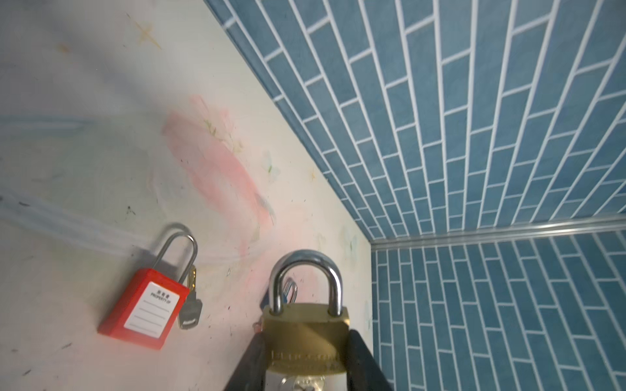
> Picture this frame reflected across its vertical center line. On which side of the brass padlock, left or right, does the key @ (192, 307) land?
right
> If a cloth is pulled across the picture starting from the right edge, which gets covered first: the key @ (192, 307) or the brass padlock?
the brass padlock
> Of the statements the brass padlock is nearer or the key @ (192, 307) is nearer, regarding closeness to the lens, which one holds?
the brass padlock is nearer
